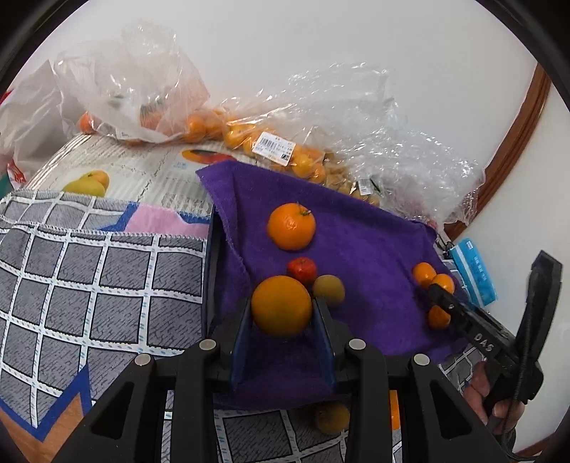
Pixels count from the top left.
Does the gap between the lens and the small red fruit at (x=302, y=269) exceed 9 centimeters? Yes.
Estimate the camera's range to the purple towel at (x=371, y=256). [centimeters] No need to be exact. Around 25 centimeters.
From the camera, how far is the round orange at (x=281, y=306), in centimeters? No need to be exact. Around 10 centimeters.
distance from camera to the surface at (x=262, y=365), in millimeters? Around 117 millimeters.
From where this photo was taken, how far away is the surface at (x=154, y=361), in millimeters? Around 64 millimeters.
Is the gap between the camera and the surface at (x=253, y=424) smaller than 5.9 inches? Yes.
